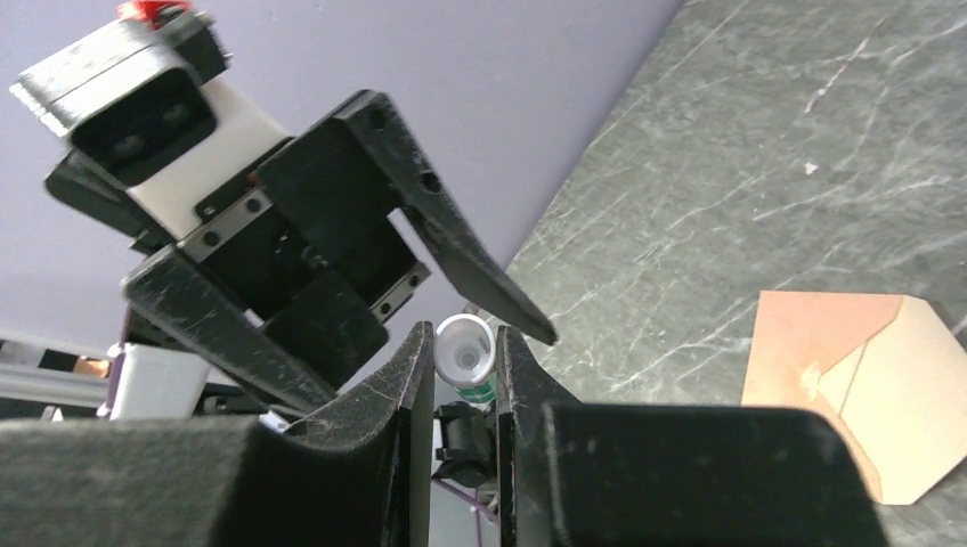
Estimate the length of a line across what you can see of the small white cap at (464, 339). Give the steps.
Physical span ≈ 2.1 cm
Edge pixels: (464, 313), (464, 389)
Span in the image = 389 - 313 = 76 px
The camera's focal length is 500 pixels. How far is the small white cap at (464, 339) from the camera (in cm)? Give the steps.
Distance = focal length * physical span / span in the image = 500 * 2.1 / 76 = 13.8 cm
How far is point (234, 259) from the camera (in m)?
0.202
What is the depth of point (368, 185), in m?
0.212
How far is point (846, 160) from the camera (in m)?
0.459
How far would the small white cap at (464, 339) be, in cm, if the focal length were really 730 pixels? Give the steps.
Distance = focal length * physical span / span in the image = 730 * 2.1 / 76 = 20.2 cm
